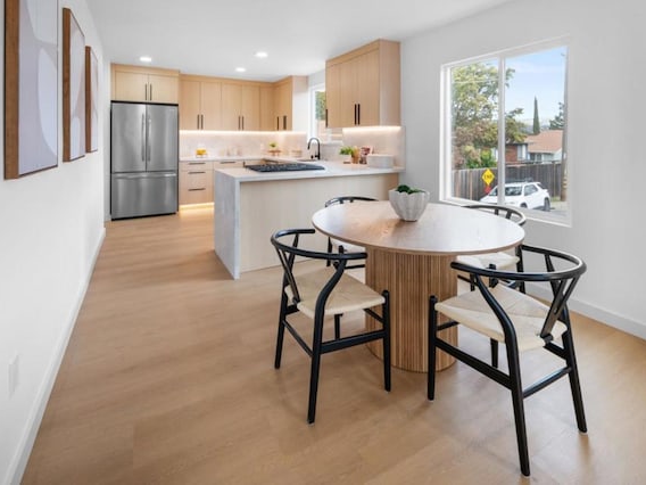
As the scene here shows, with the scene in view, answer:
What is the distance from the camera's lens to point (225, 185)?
4.20m

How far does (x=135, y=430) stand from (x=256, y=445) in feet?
1.76

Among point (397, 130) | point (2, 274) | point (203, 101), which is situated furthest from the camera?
point (203, 101)

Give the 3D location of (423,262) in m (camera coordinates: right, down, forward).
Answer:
(0.52, 0.10, 2.19)

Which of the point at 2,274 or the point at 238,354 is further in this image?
the point at 238,354

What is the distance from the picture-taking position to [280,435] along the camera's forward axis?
1781 millimetres

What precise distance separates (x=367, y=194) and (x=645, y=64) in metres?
2.73

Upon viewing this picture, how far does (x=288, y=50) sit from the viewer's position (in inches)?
216

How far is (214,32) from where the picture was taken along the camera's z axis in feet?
15.3

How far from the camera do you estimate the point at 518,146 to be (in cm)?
372

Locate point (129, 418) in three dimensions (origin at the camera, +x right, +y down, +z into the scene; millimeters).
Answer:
(-875, 792, 1877)

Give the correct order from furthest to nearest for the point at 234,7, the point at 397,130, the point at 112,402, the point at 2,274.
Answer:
the point at 397,130
the point at 234,7
the point at 112,402
the point at 2,274

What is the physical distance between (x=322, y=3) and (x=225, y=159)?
4558 mm

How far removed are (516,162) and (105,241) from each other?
477 centimetres

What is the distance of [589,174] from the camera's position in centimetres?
307

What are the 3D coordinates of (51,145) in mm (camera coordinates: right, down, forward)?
(-1349, -483, 2062)

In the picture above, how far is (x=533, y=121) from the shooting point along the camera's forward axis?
3551 mm

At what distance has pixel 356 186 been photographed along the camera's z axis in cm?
479

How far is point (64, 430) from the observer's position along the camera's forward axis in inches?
70.2

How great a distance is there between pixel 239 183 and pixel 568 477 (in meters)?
3.21

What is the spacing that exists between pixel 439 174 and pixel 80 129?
338 cm

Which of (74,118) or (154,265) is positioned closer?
(74,118)

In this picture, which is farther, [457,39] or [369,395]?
[457,39]
